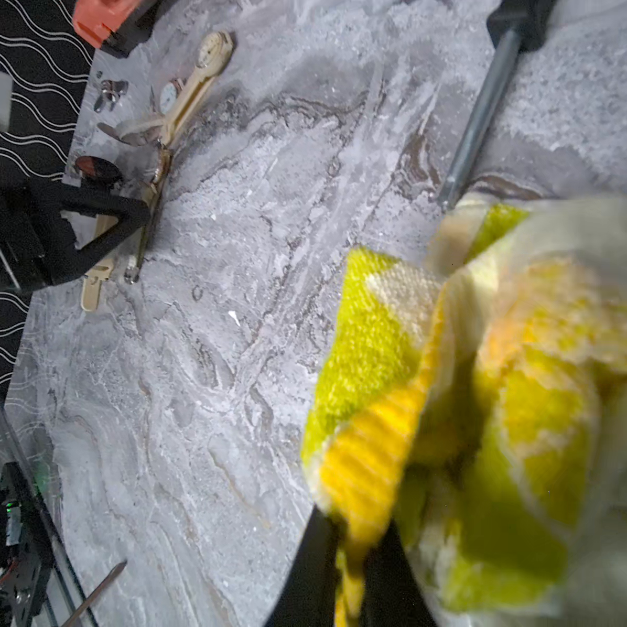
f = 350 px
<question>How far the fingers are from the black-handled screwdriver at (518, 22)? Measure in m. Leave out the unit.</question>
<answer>0.165</answer>
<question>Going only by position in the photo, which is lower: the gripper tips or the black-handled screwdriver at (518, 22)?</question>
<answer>the gripper tips</answer>
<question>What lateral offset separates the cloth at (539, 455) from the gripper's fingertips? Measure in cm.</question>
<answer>right: 4.0</answer>
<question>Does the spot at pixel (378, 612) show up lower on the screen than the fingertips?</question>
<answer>yes</answer>
